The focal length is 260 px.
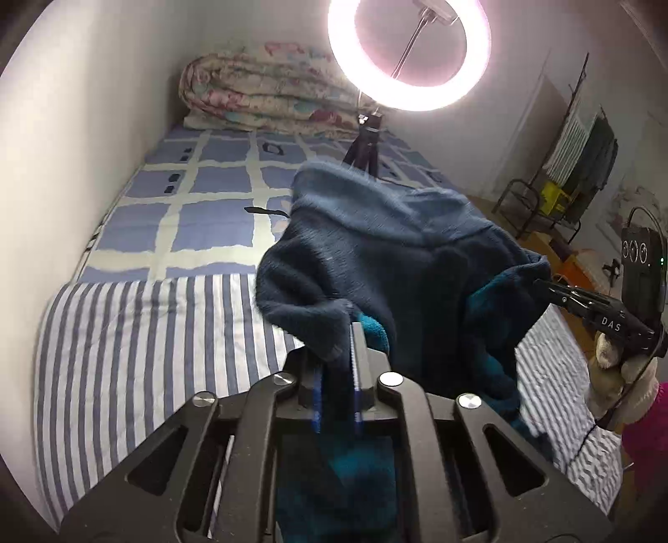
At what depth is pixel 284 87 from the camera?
645 mm

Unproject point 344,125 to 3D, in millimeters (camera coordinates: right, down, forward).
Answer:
(42, -472, 777)

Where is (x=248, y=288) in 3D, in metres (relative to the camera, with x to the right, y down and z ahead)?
(-0.108, 0.031, 0.314)

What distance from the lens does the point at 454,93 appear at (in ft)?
1.04

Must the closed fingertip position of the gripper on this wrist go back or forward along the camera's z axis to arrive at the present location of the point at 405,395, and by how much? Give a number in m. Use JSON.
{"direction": "back", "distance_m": 0.063}

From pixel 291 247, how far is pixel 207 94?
0.77m

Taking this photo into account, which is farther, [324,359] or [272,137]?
[272,137]

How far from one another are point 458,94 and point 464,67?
54 mm

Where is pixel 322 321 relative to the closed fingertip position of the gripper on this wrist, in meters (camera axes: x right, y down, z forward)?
(-0.003, -0.015, -0.044)

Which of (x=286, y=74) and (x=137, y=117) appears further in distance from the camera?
(x=286, y=74)

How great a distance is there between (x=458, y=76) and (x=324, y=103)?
523mm

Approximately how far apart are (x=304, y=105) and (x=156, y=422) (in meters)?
0.85

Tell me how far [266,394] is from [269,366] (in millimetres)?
197

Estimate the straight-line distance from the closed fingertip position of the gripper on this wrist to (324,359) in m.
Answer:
0.04

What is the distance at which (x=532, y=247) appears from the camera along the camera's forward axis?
1711 millimetres

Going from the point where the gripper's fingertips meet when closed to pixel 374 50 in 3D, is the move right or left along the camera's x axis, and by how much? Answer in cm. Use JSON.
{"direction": "right", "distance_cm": 6.0}

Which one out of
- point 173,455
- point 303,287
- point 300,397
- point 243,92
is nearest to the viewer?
point 173,455

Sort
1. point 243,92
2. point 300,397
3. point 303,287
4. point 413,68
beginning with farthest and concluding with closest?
point 243,92 > point 413,68 > point 303,287 > point 300,397

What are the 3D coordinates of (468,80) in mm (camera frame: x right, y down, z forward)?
(228, -308, 299)

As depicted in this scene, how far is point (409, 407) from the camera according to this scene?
0.204ft

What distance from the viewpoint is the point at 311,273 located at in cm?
10.7

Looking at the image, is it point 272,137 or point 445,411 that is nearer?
point 445,411

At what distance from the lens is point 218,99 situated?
59.1 centimetres

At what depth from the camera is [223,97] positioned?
59.4cm

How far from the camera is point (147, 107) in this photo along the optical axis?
39.7cm

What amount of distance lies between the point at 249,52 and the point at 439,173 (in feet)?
2.71

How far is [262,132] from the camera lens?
730 mm
